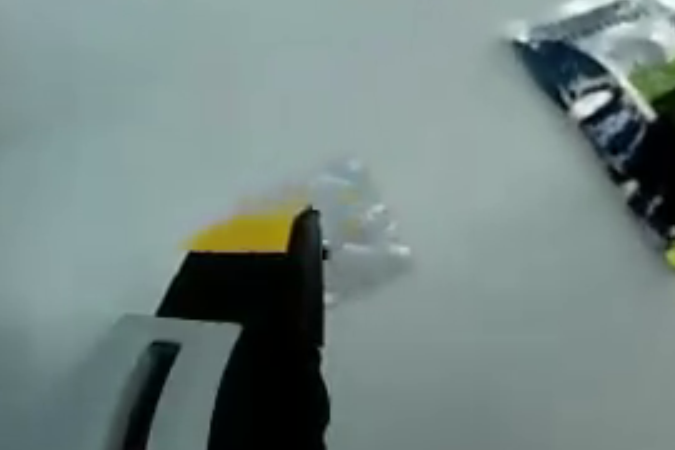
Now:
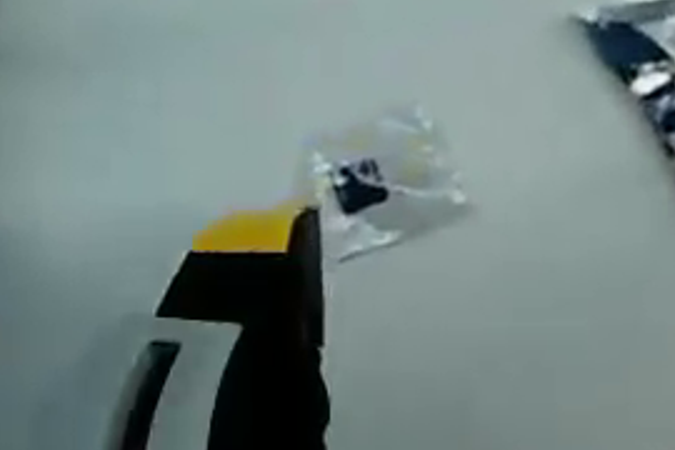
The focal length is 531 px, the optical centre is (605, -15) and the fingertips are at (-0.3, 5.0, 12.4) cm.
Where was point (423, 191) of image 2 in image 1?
[364, 246]
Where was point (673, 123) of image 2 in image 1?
[619, 146]
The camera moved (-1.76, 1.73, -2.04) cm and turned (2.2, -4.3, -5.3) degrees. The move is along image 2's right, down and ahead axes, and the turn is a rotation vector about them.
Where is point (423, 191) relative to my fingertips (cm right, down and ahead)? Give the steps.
Match in image 1: (364, 246)
Lens distortion: too large to triangulate
Depth ≈ 20.9 cm
Right of the camera ≈ -7.9 cm
Down from the camera ≈ 9.0 cm
From the fingertips = (right, down, depth) − fingertips = (-7.9, 9.0, 20.9) − (-0.3, 5.0, 12.4) = (-7.6, 4.0, 8.5) cm
Between the fingers? no
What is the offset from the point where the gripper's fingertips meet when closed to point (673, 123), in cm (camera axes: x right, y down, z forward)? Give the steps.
Match in image 1: (619, 146)
Lens distortion: small
Without the rotation = (619, 146) rotated by (-2.2, 4.3, 5.3) degrees = (643, 172)
Shift in y = 172 − 123 = 49 px
Pixels from centre = 172 − (-15) = 187 px
Depth = (focal length × move down − pixels from centre × move ahead) / shift = (531 × 1.73 − 187 × (-2.04)) / 49 = (918.63 − (-381.48)) / 49 = 1300.11 / 49 = 26.5 cm
Right of the camera ≈ 3.5 cm
Down from the camera ≈ 7.1 cm
From the fingertips = (right, down, depth) − fingertips = (3.5, 7.1, 26.5) − (-0.3, 5.0, 12.4) = (3.8, 2.1, 14.1) cm
Between the fingers? no
